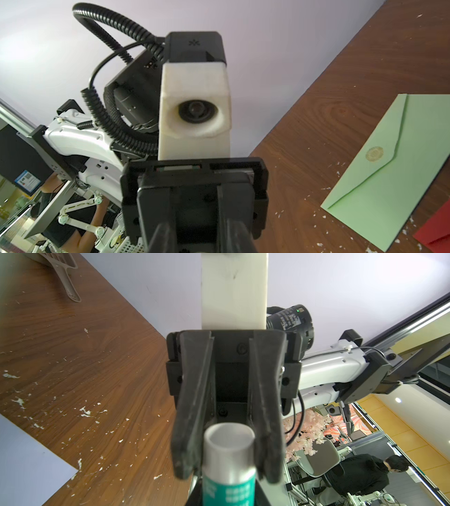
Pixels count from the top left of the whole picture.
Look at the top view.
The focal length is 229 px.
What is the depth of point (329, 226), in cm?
37.9
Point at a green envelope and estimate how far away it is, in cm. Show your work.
Pixel: (411, 162)
Endpoints: (352, 229), (446, 94)
Apparent span = sqrt((446 - 352)^2 + (229 - 94)^2) = 165 px
Actual span: about 24.7 cm
Distance from the camera = focal length * actual span / apparent span = 229 * 24.7 / 165 = 34.3 cm
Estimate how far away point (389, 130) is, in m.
0.402
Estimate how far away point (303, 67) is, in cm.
72.5
